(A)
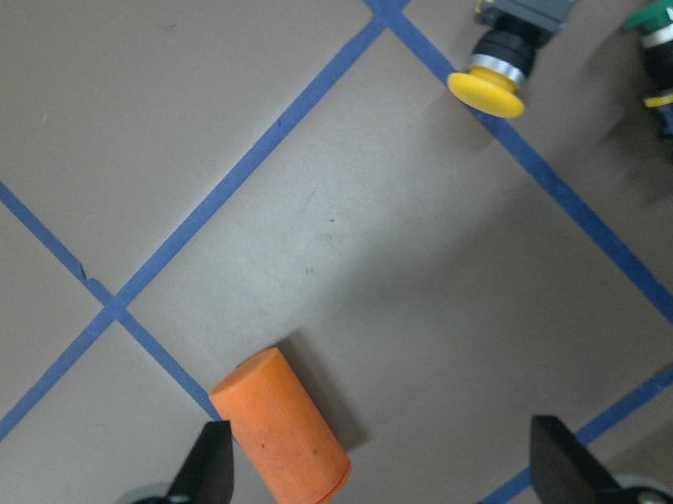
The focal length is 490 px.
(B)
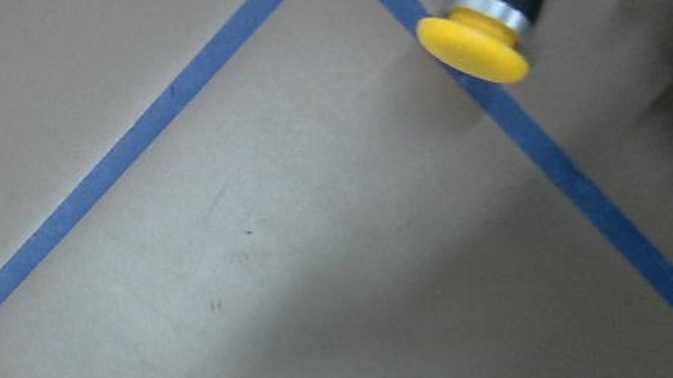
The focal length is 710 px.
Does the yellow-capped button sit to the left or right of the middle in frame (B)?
Right
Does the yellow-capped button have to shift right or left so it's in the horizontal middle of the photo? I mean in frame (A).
Left
